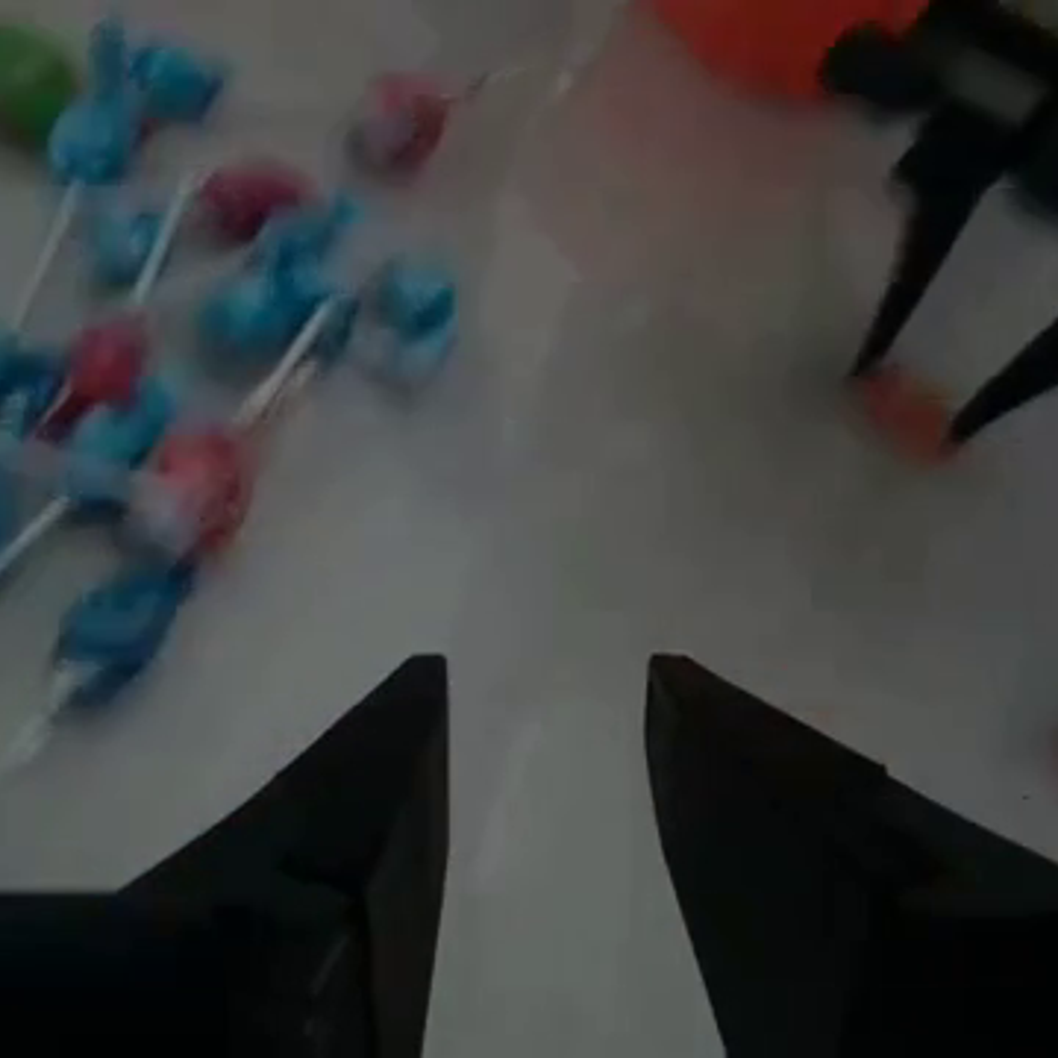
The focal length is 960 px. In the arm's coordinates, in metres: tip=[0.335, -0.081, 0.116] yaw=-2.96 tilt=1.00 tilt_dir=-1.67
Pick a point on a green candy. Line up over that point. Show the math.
Green candy: at (10, 69)
Spot straight below the gripper: (300, 911)
Error right in the image ≈ -0.106 m
Error up in the image ≈ 0.199 m
Image right, in the arm's axes = (cos(yaw), sin(yaw)) = (cos(-2.96), sin(-2.96)) = (-0.984, -0.181)
Image up, in the arm's axes = (-sin(yaw), cos(yaw)) = (0.181, -0.984)
Move = error right * image right + error up * image up = -0.106 * (-0.984, -0.181) + 0.199 * (0.181, -0.984) = (0.140, -0.177) m
New position = tip + move = (0.335, -0.081) + (0.140, -0.177) = (0.475, -0.258) m
Length of the move = sqrt(0.140^2 + (-0.177)^2) = 0.226 m
Lined up already (within 0.02 m)? 0.226 >= 0.02, so no
